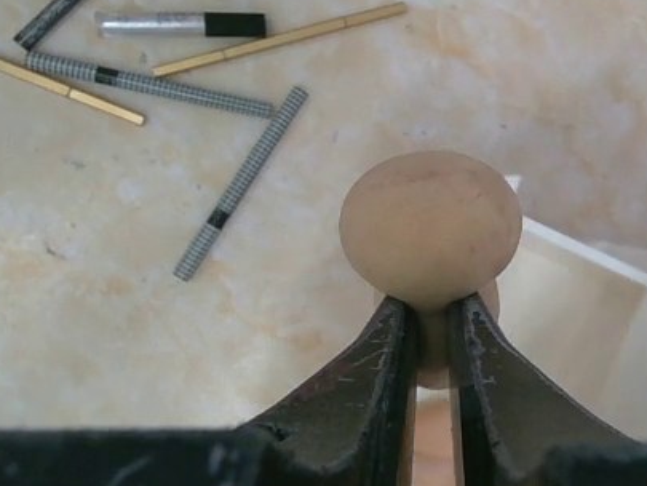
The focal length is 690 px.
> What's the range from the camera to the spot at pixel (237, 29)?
That's 0.403m.
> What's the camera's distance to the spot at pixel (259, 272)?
About 0.428m.
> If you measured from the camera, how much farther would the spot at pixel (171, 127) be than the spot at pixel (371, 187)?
Close to 0.273m.
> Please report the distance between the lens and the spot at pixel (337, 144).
Roughly 0.427m.
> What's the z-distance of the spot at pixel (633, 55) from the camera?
About 0.446m from the camera.
